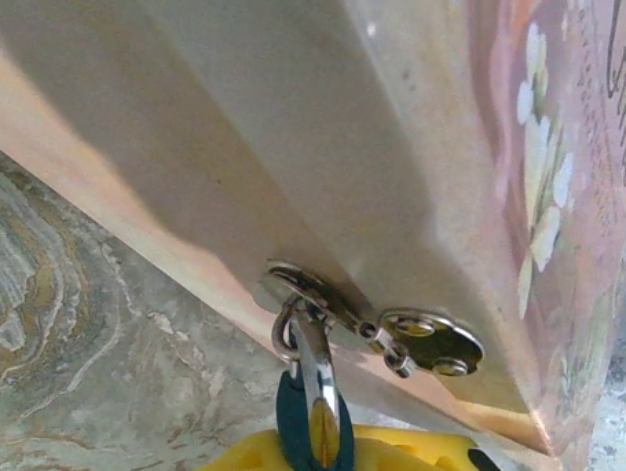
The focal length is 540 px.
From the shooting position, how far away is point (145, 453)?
152 millimetres

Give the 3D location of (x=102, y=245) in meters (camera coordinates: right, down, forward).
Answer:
(-0.051, 0.003, 0.131)

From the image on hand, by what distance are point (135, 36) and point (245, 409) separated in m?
0.147

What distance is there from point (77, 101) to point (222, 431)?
0.425ft

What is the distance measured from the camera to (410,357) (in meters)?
0.089

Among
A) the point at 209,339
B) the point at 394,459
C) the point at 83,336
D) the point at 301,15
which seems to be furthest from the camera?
the point at 209,339

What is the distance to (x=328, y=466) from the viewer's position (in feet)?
0.248

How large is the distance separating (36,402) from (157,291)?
0.040m

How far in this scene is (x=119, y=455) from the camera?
145 millimetres

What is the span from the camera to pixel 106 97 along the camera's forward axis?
74 mm

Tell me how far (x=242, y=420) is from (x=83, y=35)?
0.147 meters

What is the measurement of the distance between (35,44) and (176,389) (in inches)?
4.39

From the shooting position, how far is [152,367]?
14.9 centimetres

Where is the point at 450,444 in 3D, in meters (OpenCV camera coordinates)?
(0.032, 0.048, 0.121)

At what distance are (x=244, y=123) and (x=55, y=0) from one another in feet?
0.081

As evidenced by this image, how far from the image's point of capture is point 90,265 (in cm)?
12.9

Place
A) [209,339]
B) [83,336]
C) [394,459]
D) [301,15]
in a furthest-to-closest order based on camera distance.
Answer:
[209,339] > [83,336] > [394,459] > [301,15]

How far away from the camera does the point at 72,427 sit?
132 mm

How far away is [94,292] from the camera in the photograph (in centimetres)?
13.1

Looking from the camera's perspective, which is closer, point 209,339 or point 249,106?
point 249,106

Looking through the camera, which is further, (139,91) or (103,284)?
(103,284)

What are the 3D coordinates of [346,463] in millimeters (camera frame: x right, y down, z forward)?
(5, 33, 77)

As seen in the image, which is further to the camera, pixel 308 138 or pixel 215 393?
pixel 215 393
